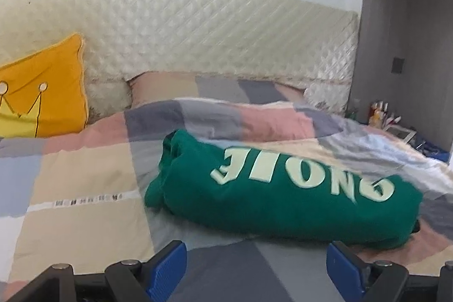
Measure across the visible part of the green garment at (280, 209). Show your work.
Actual size ≈ 14.7 cm
Opposite edges: (275, 239), (292, 155)
Size in the image = √((292 − 275)² + (239 − 155)²) = 86 px
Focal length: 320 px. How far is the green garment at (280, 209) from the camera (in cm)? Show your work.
Depth = focal length × actual size ÷ size in the image = 320 × 14.7 ÷ 86 = 54.7 cm
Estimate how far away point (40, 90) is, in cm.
85.2
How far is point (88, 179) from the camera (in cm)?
66.2
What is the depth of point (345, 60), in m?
1.477
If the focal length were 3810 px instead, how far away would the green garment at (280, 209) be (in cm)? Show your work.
Depth = focal length × actual size ÷ size in the image = 3810 × 14.7 ÷ 86 = 651.2 cm
